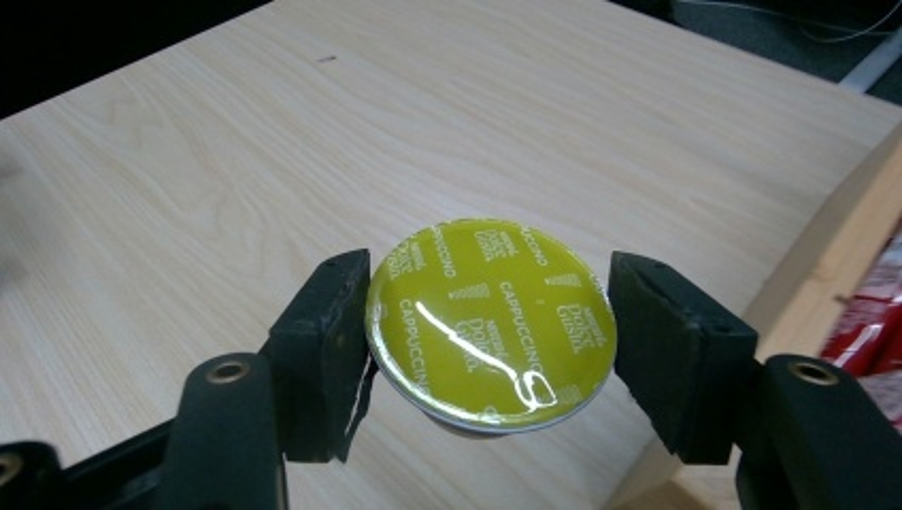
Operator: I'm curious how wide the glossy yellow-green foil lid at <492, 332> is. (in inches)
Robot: 1.7 inches.
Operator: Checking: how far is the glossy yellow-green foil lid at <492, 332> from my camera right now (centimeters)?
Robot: 8.0 centimeters.
